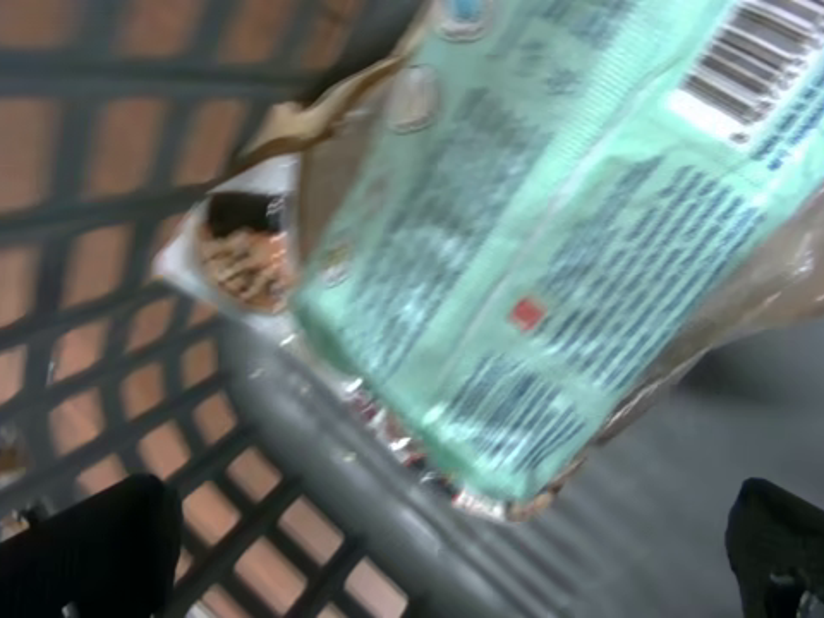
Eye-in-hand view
Would you say the end effector should go up or down, in its camera view, to point directly at the basket seen at (60, 258)?
A. up
B. down
Answer: A
If the hand keeps moving straight where it points, how far until the fingertips are level with the barcode seen at (773, 62)?
A. 1 centimetre
B. 2 centimetres
C. 4 centimetres
Answer: B
How much space is there between your fingertips and the mint-green packet seen at (577, 224)?
A. 13 centimetres
B. 9 centimetres
C. 6 centimetres
Answer: C
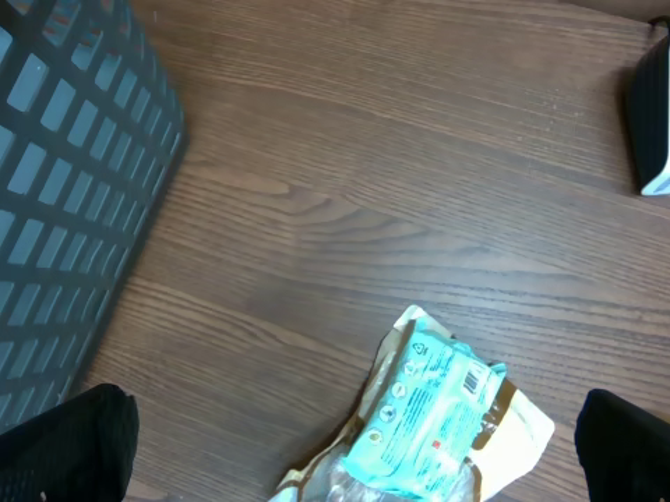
If the hand keeps moving straight where it points, how far until the fingertips are level with the snack bag seen at (437, 410)?
A. 11 centimetres
B. 18 centimetres
Answer: B
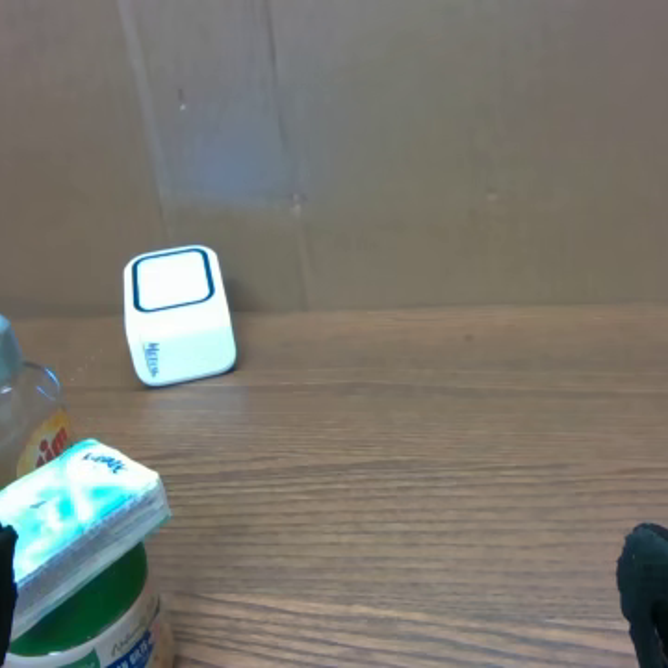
If the hand keeps moving straight where it points, how far until the fingertips are level with the green-topped tub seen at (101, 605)?
A. 5 centimetres
B. 7 centimetres
C. 9 centimetres
D. 3 centimetres
Answer: C
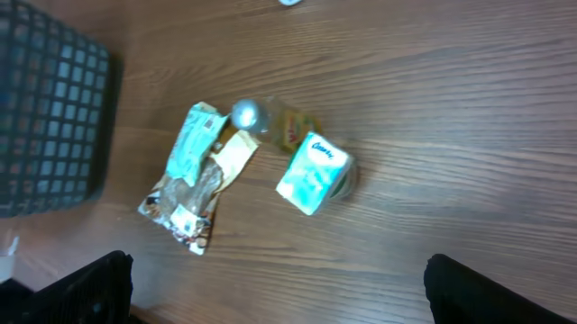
If the hand keeps moving straight where it points, how far until the fingertips are level with the teal carton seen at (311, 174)?
A. 51 centimetres
B. 32 centimetres
C. 20 centimetres
Answer: C
